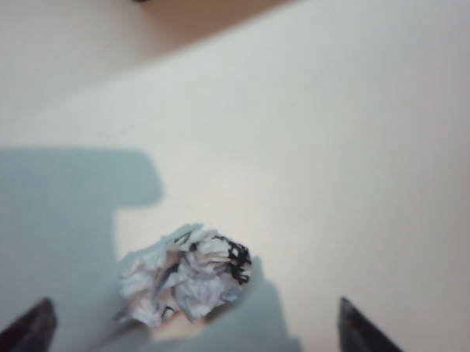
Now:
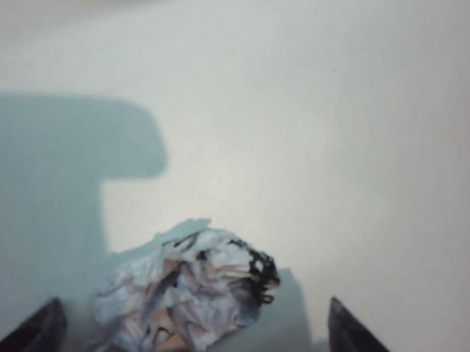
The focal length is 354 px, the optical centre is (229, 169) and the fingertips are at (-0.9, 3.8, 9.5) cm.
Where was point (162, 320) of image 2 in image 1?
[168, 301]
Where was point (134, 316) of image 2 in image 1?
[146, 294]
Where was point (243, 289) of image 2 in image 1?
[226, 272]
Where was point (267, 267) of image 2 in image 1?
[242, 253]
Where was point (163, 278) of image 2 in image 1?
[167, 267]
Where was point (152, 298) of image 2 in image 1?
[160, 284]
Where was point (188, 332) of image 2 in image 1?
[186, 304]
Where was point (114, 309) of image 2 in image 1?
[132, 287]
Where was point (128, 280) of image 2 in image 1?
[141, 266]
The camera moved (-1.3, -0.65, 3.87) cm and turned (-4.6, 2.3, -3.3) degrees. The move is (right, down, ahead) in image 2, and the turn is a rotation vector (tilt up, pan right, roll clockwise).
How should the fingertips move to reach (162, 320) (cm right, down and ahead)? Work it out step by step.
Match in image 1: (168, 301)
Lens distortion: small
Without the rotation = (168, 301) rotated by (4.6, -2.3, 3.3) degrees = (148, 266)
Shift in y = 266 - 320 = -54 px
Pixels from centre = 266 - 169 = 97 px
Depth = (focal length * move down - pixels from centre * move ahead) / shift = (354 * (-0.65) - 97 * 3.87) / (-54) = (-230.1 - 375.39) / (-54) = -605.49 / (-54) = 11.2 cm
Right of the camera = (x - centre x) * depth / focal length = (162 - 229) * 11.2 / 354 = -2.1 cm
Down from the camera = (y - centre y) * depth / focal length = (320 - 169) * 11.2 / 354 = 4.8 cm
From the fingertips = (right, down, depth) - fingertips = (-2.1, 4.8, 11.2) - (-0.9, 3.8, 9.5) = (-1.2, 1.0, 1.7) cm
Is that point where the fingertips would close? maybe
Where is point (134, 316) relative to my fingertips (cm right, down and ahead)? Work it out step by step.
Match in image 1: (146, 294)
Lens distortion: small
Without the rotation = (146, 294) rotated by (4.6, -2.3, 3.3) degrees = (127, 259)
Shift in y = 259 - 316 = -57 px
Pixels from centre = 259 - 169 = 90 px
Depth = (focal length * move down - pixels from centre * move ahead) / shift = (354 * (-0.65) - 90 * 3.87) / (-57) = (-230.1 - 348.3) / (-57) = -578.4 / (-57) = 10.1 cm
Right of the camera = (x - centre x) * depth / focal length = (134 - 229) * 10.1 / 354 = -2.7 cm
Down from the camera = (y - centre y) * depth / focal length = (316 - 169) * 10.1 / 354 = 4.2 cm
From the fingertips = (right, down, depth) - fingertips = (-2.7, 4.2, 10.1) - (-0.9, 3.8, 9.5) = (-1.8, 0.4, 0.6) cm
Is that point where the fingertips would close? yes
